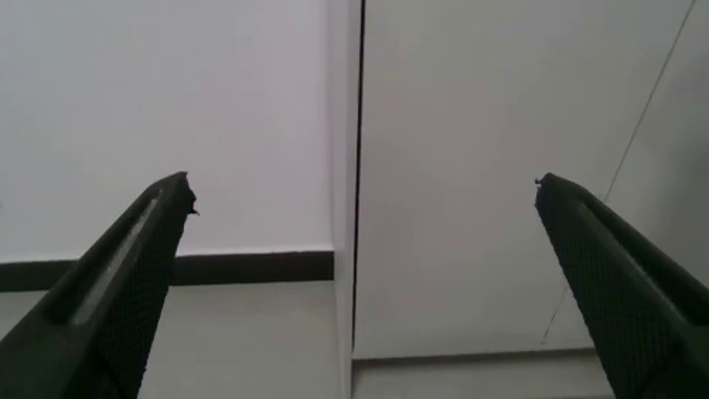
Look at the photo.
nearest to cam (point 109,170|point 374,205): point 374,205
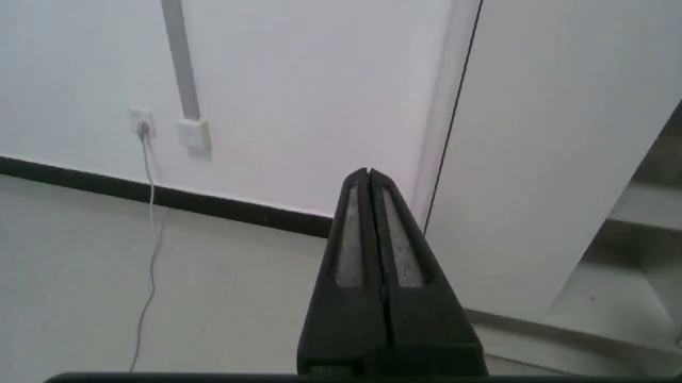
nearest to cam (point 612,166|point 259,329): point 612,166
